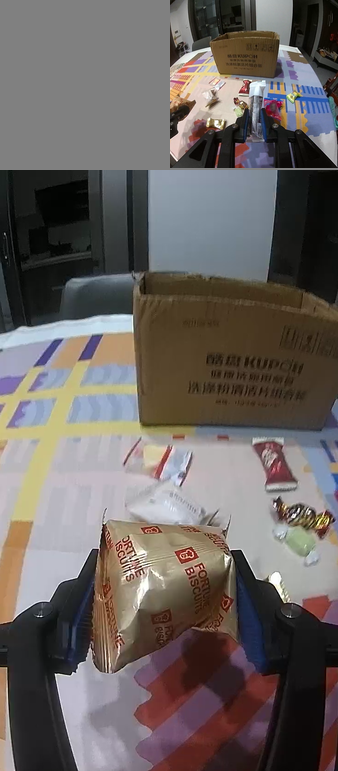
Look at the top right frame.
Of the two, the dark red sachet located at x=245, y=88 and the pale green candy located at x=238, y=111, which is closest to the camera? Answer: It's the pale green candy.
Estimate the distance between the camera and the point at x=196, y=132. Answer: I'd estimate 0.153m.
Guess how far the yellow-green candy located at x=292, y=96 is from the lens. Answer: Close to 0.219m.
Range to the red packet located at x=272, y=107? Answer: Close to 0.177m.
